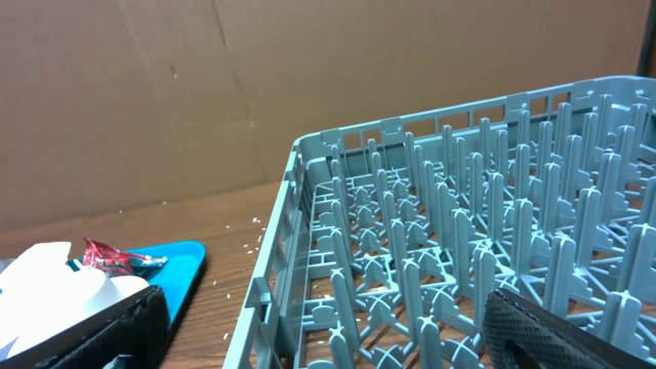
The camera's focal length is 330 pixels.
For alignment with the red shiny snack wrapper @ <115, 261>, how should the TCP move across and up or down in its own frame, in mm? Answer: 269 millimeters left and 194 millimeters down
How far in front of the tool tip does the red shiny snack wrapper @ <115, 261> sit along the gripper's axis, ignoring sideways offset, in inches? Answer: 10.5 inches
